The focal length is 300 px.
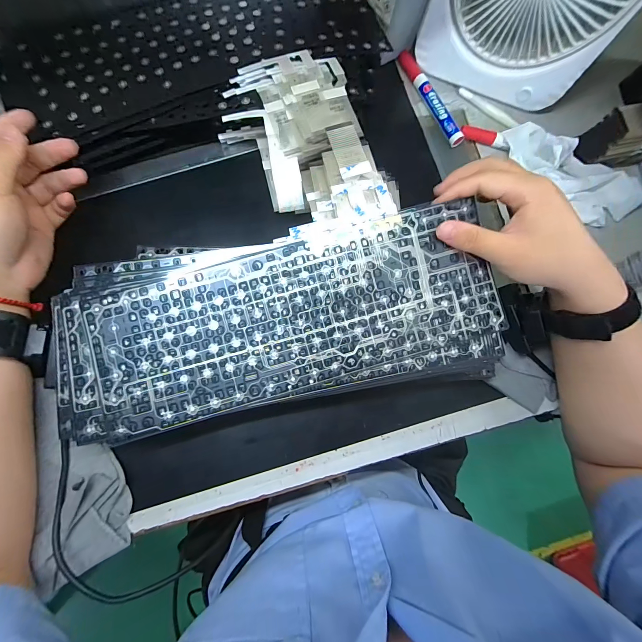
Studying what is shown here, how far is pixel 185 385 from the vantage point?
25.1cm

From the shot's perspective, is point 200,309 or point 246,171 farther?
point 246,171

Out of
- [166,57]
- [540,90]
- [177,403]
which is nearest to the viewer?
[177,403]

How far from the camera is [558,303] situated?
0.890 ft

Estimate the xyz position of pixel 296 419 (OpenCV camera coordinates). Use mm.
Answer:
(-25, 100, 309)

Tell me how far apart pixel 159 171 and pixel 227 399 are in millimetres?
262

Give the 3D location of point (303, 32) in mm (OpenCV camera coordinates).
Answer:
(-19, -303, 319)

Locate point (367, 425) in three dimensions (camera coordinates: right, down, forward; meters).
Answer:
(0.048, 0.107, 0.310)

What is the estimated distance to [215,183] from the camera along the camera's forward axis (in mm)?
343

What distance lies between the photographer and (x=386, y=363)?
264 millimetres

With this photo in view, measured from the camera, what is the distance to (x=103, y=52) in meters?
0.313

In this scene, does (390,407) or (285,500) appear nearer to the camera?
(390,407)

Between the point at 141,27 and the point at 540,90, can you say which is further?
the point at 540,90

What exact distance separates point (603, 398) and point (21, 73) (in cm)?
64.3

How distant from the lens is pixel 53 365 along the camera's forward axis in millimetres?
260

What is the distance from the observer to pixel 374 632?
0.608 ft

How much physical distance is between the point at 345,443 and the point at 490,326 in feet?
0.575

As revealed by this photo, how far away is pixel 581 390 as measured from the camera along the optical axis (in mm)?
287

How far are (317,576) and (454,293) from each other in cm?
26.3

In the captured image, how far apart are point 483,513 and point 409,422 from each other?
1.239 metres

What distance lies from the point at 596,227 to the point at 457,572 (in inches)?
16.36

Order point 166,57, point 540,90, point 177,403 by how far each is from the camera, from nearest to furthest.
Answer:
point 177,403 < point 166,57 < point 540,90

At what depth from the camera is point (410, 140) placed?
1.487 ft
